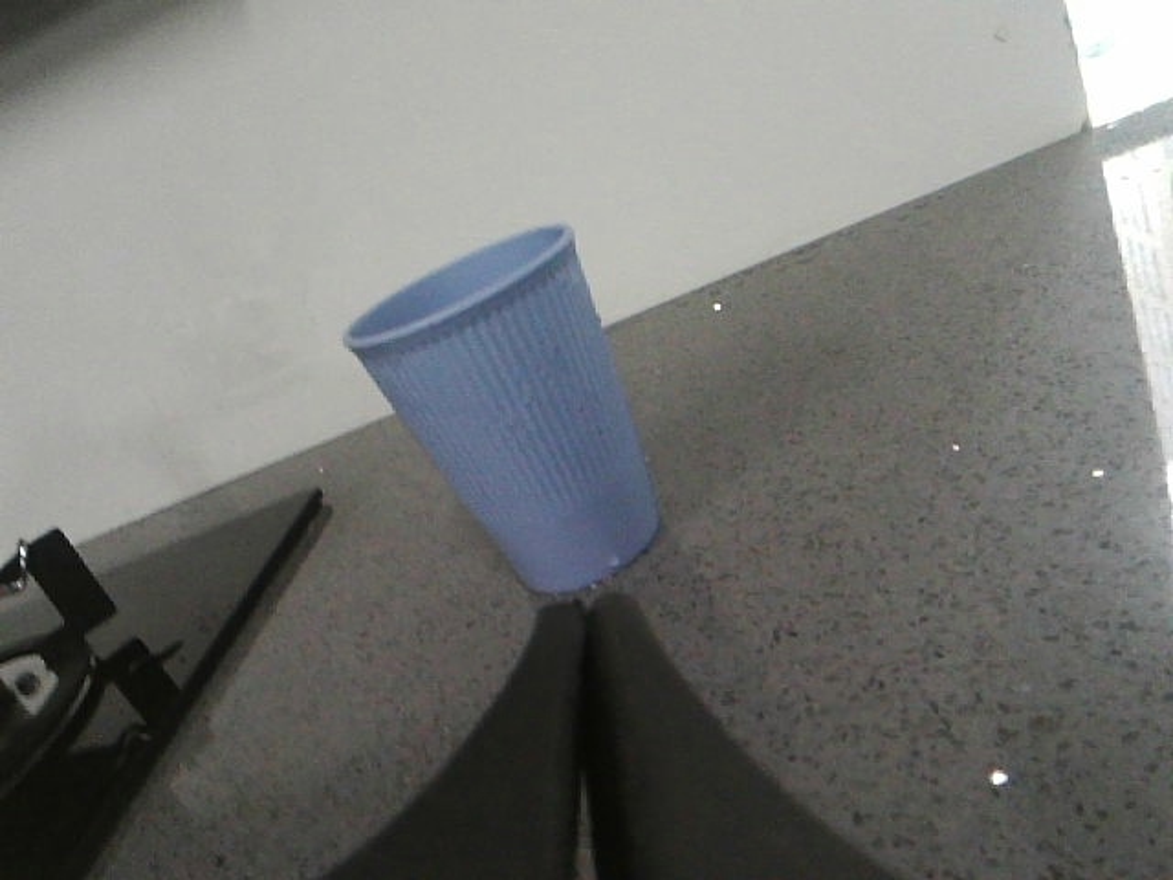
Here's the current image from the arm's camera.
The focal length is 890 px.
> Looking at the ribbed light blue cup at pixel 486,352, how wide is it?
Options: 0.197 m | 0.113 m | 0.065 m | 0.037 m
0.065 m
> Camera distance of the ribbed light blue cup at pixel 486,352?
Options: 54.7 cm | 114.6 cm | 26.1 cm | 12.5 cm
26.1 cm
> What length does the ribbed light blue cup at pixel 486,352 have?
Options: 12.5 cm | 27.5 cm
12.5 cm
